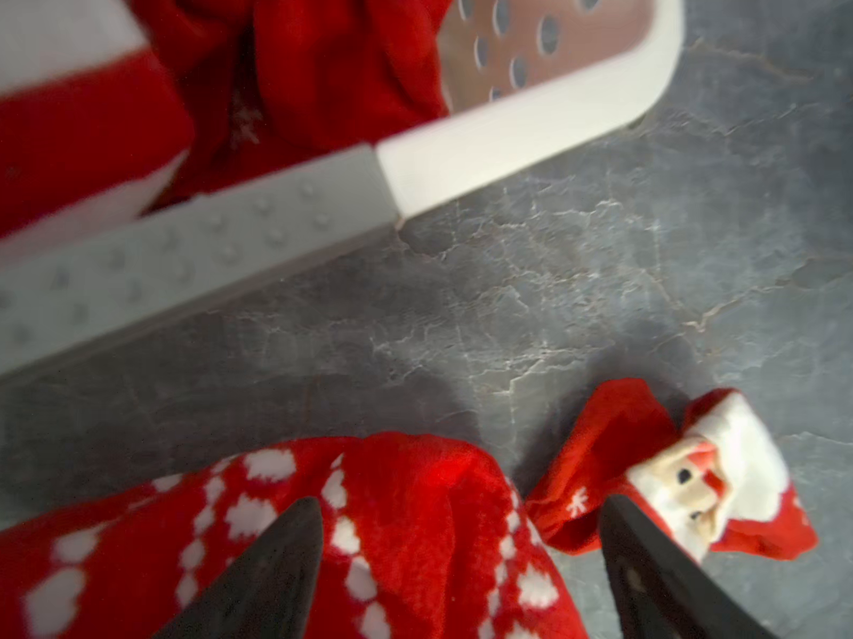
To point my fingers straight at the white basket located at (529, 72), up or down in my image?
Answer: Up in the wrist-cam view.
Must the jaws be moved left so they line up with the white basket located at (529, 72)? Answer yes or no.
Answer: No
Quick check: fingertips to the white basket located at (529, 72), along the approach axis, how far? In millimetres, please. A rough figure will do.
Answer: About 57 mm, forward only.
